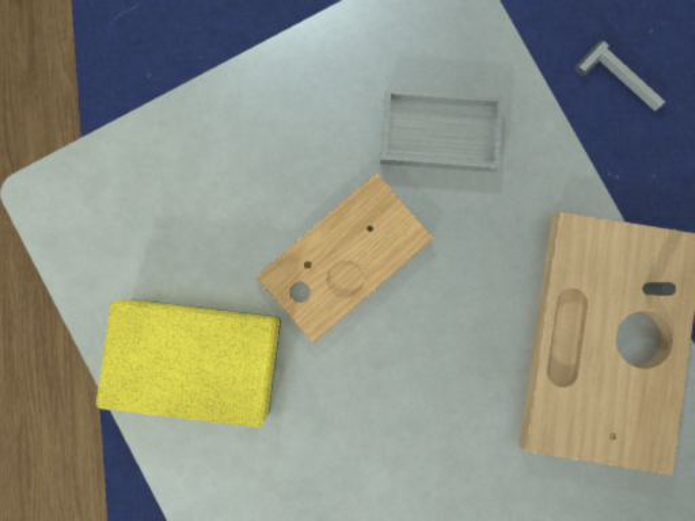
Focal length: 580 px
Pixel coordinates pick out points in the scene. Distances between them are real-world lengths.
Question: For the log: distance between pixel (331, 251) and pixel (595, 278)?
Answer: About 18 cm

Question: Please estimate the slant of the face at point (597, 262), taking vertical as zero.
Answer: About 90 degrees

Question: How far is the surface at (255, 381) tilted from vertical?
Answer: About 90 degrees

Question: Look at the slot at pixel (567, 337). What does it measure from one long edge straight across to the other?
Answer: About 2 cm

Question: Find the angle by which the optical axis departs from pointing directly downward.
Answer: About 3 degrees

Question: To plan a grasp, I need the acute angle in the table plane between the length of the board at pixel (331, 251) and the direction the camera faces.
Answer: About 44 degrees

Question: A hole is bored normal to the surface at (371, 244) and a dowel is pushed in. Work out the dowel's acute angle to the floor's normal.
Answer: About 0 degrees

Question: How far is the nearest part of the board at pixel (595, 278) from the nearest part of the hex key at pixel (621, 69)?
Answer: About 8 cm

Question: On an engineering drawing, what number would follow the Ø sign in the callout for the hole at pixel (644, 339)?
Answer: About 4 cm

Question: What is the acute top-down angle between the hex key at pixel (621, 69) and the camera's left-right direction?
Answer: About 43 degrees

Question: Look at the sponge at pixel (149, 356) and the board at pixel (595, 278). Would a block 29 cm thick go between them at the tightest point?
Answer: Nope

